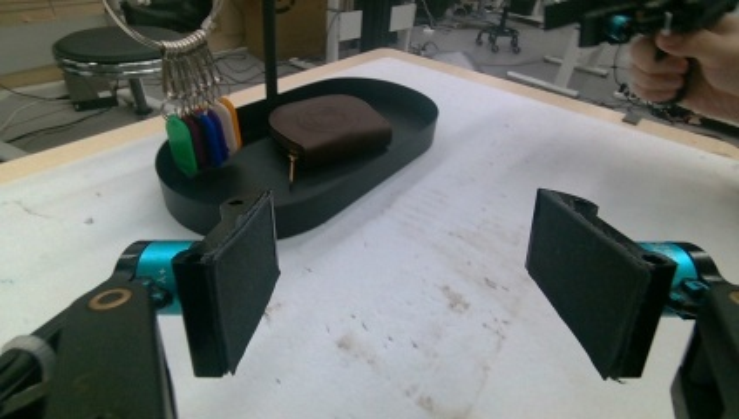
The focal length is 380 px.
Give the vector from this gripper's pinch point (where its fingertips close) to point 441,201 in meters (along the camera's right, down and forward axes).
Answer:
(0.052, -0.014, 0.208)

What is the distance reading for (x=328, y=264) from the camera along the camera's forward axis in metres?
0.25

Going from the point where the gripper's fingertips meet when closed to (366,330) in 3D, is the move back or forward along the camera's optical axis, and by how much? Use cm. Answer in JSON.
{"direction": "forward", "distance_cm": 10.2}

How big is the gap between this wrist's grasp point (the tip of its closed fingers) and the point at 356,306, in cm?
12.8

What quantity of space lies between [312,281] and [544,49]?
3.76 m

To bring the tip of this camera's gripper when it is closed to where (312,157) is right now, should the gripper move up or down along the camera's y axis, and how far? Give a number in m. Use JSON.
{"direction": "up", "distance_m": 0.053}

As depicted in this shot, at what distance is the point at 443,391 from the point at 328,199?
0.15 metres

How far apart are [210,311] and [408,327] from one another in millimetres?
166

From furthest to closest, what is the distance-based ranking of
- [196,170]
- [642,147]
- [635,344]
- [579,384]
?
[642,147] → [196,170] → [579,384] → [635,344]

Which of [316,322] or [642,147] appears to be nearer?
[316,322]

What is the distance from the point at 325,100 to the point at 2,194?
0.28 metres

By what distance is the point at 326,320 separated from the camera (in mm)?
219

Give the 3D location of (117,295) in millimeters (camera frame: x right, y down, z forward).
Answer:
(-43, 15, 64)

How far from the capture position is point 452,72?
635mm

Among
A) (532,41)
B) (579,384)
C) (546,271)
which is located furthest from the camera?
(532,41)

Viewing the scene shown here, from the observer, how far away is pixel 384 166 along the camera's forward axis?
12.82 inches

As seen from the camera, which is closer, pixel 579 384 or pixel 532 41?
pixel 579 384

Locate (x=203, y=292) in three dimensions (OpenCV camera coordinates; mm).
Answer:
(-31, 15, 70)

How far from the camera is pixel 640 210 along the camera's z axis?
337 mm

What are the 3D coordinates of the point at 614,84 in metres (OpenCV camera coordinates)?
(1.778, -0.907, 2.728)

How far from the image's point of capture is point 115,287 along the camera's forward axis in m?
0.07

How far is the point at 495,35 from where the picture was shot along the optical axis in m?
3.30

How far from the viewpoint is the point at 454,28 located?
11.972 feet

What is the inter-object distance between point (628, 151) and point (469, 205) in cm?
24.7

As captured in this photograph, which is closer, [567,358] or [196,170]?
[567,358]

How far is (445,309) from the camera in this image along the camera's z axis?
23.2 centimetres

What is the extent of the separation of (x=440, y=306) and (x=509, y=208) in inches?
5.15
